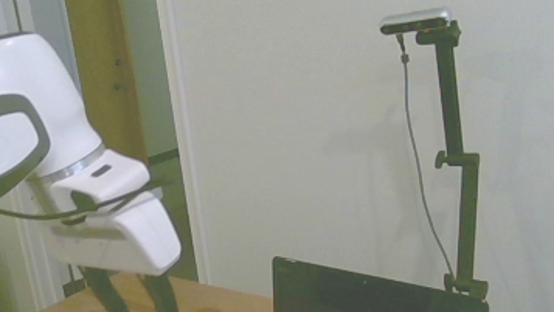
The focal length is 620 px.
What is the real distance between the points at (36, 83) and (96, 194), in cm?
11.6
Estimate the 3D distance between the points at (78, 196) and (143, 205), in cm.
6.2
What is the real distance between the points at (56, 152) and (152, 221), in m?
0.112
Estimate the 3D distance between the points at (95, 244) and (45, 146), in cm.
13.7
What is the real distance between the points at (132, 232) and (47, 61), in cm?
17.8
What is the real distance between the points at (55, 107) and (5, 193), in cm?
9.5
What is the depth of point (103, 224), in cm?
62.3
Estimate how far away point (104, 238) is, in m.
0.631
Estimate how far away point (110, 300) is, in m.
0.718
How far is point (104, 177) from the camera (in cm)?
58.7
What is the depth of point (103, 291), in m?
0.712
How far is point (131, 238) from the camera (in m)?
0.599
